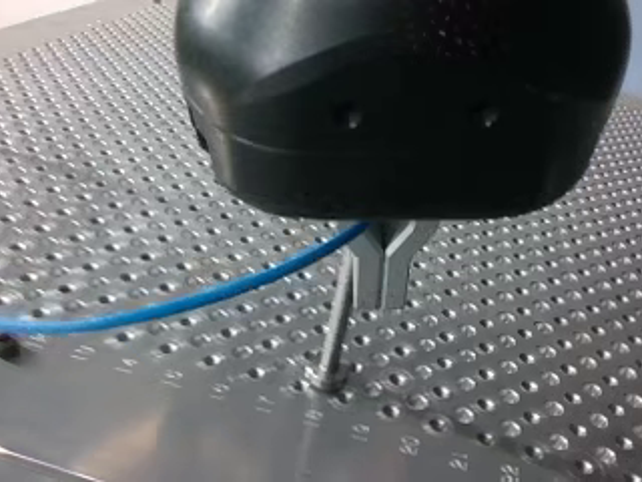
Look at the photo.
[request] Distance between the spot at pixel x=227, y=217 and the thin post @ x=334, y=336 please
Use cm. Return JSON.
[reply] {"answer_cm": 14.9}
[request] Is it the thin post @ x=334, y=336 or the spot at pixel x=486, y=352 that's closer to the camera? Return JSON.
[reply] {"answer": "thin post @ x=334, y=336"}
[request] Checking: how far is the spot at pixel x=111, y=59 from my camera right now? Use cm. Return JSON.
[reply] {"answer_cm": 58.1}
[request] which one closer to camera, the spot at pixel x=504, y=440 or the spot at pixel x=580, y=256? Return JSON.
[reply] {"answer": "spot at pixel x=504, y=440"}
